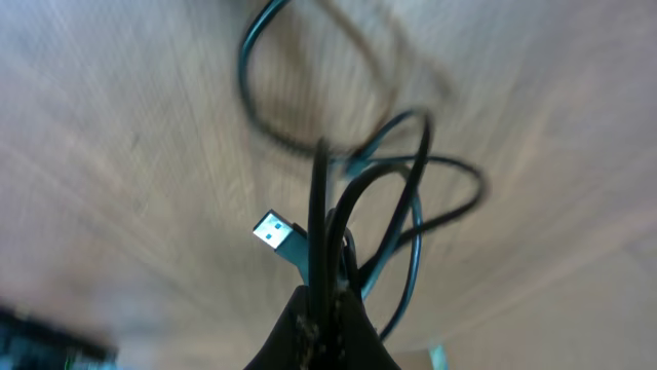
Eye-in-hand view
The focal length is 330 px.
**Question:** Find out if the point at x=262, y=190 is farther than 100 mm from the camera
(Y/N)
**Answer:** Y

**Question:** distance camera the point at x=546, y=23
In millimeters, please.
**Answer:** Maybe 155 mm.

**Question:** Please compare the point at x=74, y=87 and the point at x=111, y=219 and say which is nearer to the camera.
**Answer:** It's the point at x=74, y=87.

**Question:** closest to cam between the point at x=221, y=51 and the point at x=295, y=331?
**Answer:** the point at x=295, y=331

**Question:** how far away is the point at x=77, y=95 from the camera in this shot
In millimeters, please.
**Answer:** The depth is 159 mm.

